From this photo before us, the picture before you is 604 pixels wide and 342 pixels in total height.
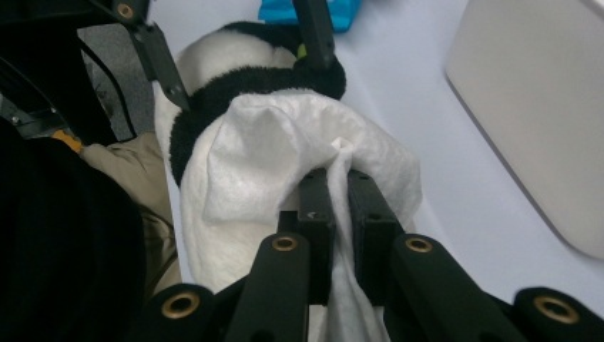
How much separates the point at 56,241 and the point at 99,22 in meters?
0.291

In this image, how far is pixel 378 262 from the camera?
0.076 m

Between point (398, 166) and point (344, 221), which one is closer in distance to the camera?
point (344, 221)

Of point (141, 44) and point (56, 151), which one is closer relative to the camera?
point (141, 44)

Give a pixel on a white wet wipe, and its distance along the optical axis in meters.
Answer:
(271, 143), 0.095 meters

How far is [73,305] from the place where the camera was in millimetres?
289

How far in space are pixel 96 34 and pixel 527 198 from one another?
1829 millimetres

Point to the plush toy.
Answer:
[212, 57]

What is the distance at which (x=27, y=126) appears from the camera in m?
1.204

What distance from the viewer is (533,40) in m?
0.221

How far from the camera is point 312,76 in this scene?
0.546 ft

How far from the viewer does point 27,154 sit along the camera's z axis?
0.343 metres

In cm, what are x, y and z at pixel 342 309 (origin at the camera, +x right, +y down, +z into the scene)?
(0.9, 3.2, 7.2)

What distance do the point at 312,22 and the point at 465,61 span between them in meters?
0.216

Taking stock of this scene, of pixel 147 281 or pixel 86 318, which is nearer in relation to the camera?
pixel 86 318

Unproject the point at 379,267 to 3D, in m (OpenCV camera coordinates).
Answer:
(0.019, 0.024, 0.076)

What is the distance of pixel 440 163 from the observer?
29.6 centimetres

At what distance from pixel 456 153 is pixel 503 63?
87 mm

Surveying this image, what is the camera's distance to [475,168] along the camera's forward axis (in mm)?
291
